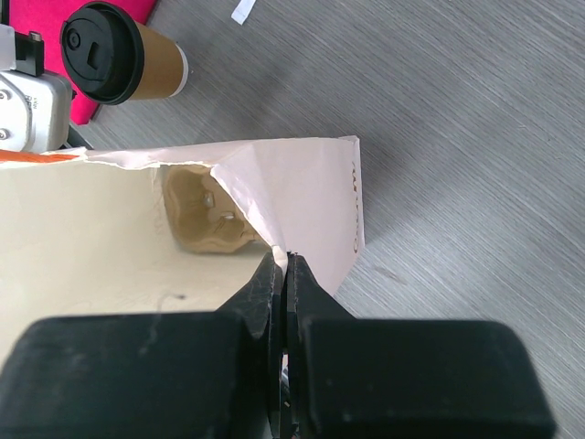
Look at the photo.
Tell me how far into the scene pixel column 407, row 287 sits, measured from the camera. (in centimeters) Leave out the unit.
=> 37.1
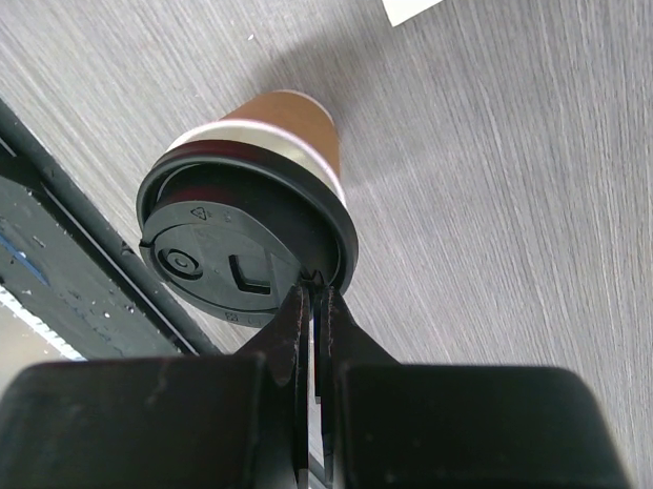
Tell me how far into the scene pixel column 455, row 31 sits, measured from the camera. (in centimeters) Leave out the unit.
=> 21.4
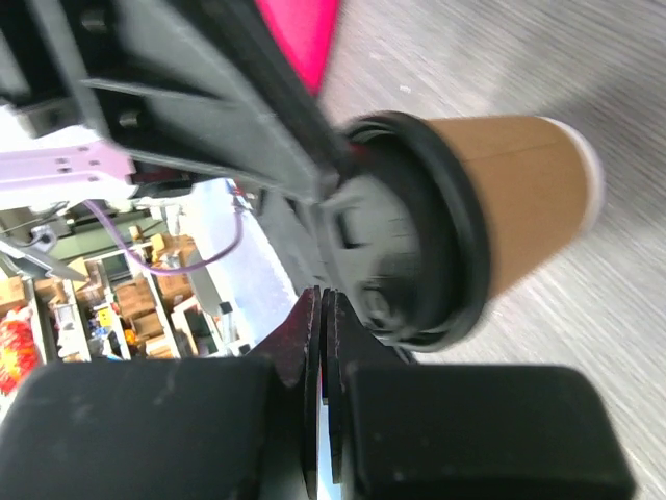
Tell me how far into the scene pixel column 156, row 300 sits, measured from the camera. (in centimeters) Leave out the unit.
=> 398.6
